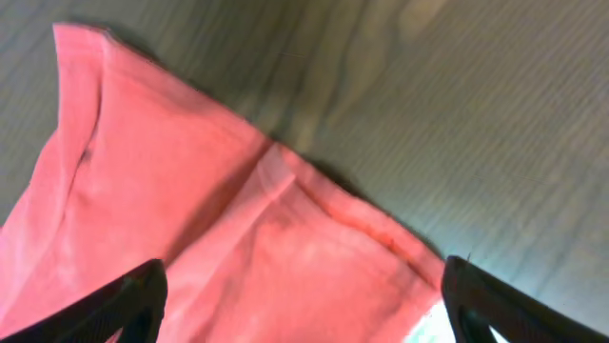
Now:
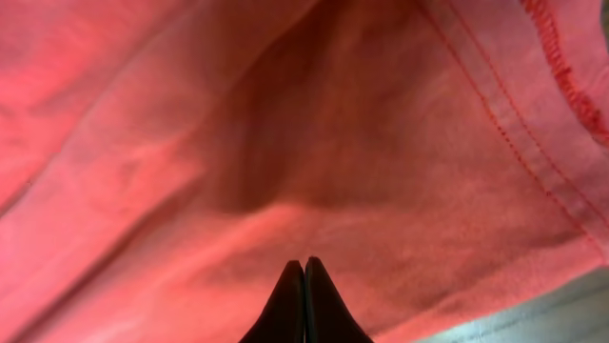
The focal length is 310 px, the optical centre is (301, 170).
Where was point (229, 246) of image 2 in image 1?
out of view
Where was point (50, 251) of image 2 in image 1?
out of view
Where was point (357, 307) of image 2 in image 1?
out of view
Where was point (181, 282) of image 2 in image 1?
out of view
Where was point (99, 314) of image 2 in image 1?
out of view
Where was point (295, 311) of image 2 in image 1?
on the gripper
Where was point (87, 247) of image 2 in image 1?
out of view
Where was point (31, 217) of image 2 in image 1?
out of view
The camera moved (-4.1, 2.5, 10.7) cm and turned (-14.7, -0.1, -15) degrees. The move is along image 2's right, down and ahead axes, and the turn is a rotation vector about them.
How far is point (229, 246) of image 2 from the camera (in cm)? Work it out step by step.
Same point in image 1: out of view, so can't triangulate
Depth by eye ≈ 13.3 cm
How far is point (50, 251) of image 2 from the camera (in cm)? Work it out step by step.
Same point in image 1: out of view, so can't triangulate
Depth by eye ≈ 14.7 cm
